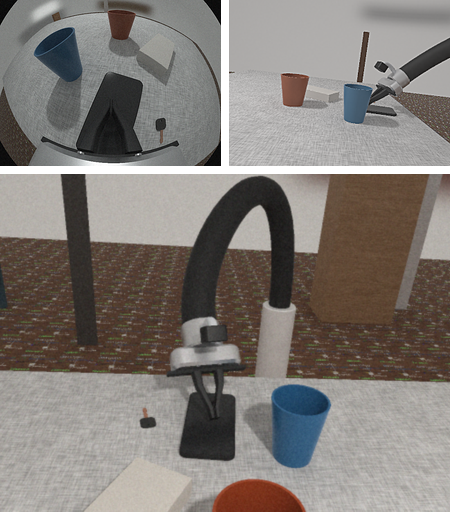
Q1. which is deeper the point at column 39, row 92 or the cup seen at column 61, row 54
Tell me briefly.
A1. The point at column 39, row 92 sits farther back.

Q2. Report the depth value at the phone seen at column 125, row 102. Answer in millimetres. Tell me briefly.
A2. Somewhere near 125 millimeters.

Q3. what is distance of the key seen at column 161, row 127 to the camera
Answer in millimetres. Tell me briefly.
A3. It's roughly 105 millimeters from the lens.

